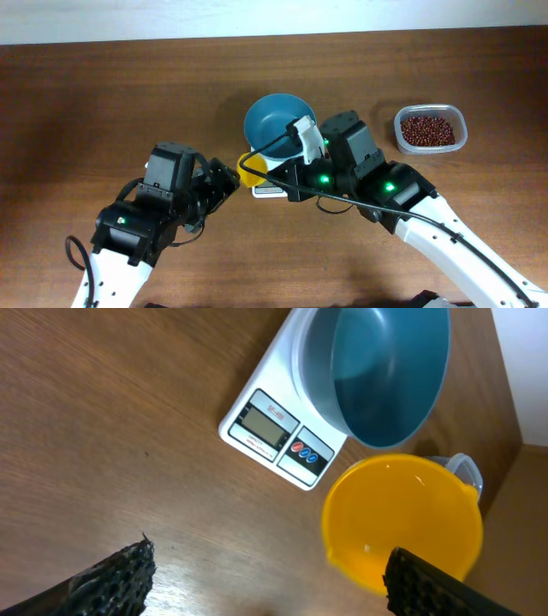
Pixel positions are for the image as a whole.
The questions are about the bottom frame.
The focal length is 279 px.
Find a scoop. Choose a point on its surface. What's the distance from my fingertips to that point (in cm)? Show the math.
Where the fingertips would meet: at (271, 560), depth ≈ 9.5 cm
Scoop: at (402, 518), depth ≈ 13.4 cm
Forward = object depth - fingertip depth = 13.4 - 9.5 = 3.9 cm
Right of the fingertips ≈ 6.3 cm
Down from the fingertips ≈ -0.7 cm
Distance = √(forward² + right² + down²) = √(3.9² + 6.3² + (-0.7)²) = 7.4 cm
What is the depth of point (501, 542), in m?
0.788
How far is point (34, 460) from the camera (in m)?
0.209
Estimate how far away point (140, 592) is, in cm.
8.7
